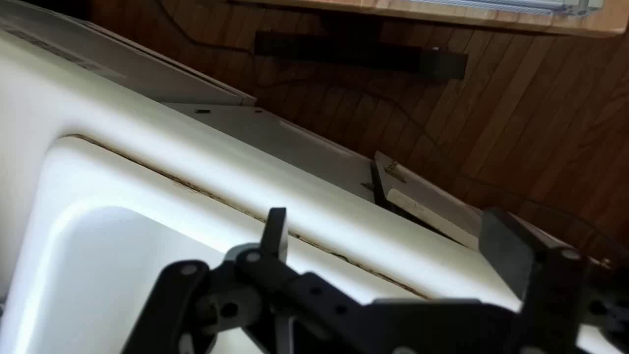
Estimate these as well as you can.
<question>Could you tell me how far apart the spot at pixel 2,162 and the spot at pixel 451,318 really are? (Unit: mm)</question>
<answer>The distance is about 454 millimeters.</answer>
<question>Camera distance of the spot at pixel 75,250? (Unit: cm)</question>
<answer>The camera is 38.7 centimeters from the spot at pixel 75,250.</answer>
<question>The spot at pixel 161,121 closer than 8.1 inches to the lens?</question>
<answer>no</answer>
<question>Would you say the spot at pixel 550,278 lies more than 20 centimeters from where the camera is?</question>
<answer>no</answer>
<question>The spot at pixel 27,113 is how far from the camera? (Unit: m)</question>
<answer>The spot at pixel 27,113 sits about 0.346 meters away.</answer>
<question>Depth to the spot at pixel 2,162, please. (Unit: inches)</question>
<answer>Around 14.5 inches.</answer>
